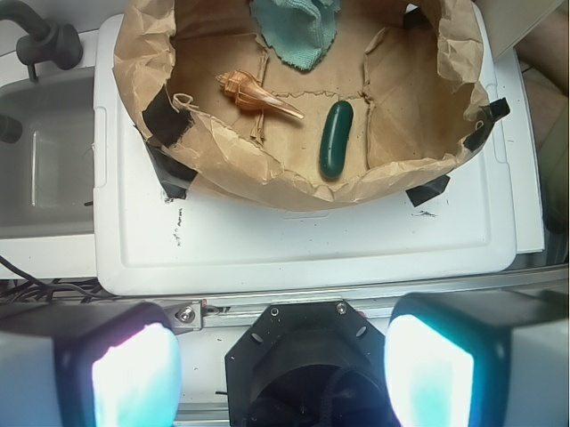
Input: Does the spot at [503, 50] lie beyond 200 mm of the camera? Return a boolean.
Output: true
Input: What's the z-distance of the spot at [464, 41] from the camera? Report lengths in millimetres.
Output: 186 mm
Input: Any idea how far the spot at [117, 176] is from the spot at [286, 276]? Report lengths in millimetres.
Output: 197 mm
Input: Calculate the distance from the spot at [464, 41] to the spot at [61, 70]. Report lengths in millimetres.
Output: 403 mm
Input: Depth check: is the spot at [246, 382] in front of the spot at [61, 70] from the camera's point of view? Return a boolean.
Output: true
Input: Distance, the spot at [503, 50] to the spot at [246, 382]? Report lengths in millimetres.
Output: 406 mm
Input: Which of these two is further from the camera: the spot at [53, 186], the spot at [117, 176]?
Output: the spot at [53, 186]
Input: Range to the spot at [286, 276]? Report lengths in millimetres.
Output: 281 mm
